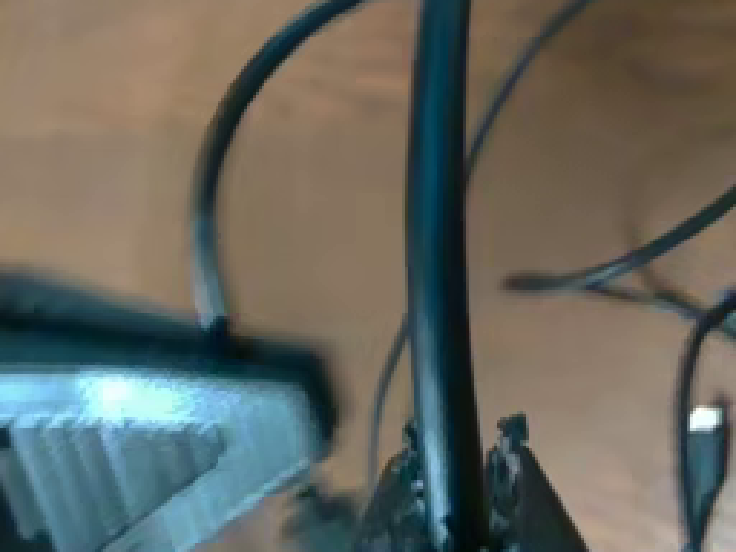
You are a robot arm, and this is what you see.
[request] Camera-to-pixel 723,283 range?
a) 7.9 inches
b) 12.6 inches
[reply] b
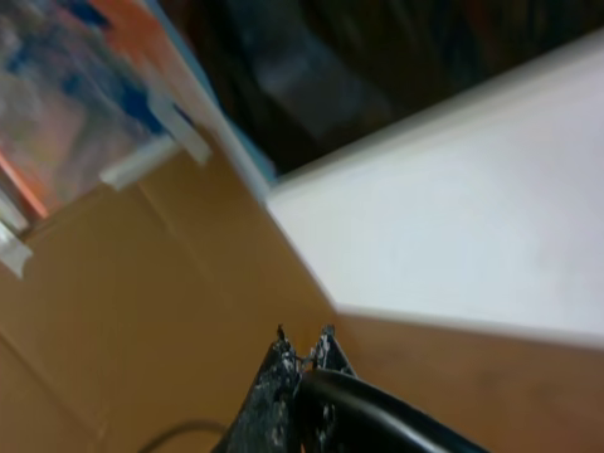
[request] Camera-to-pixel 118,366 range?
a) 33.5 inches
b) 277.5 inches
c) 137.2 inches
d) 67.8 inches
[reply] a
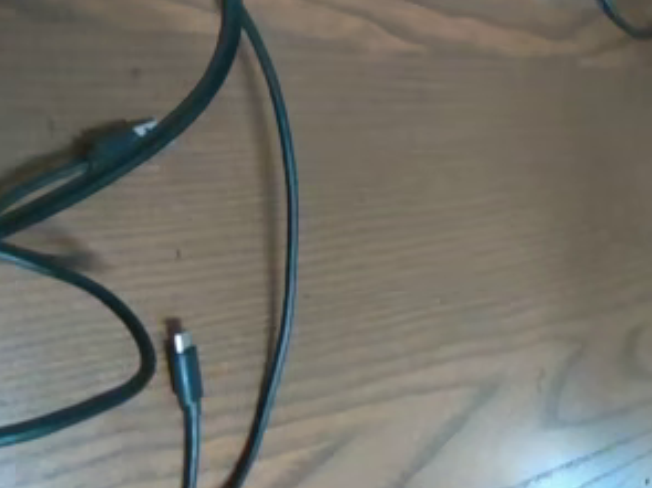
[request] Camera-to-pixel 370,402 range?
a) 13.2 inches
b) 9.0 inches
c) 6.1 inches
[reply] a
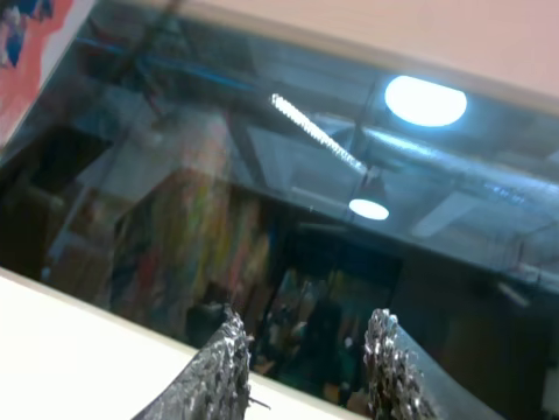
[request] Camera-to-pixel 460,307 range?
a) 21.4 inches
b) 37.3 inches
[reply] b
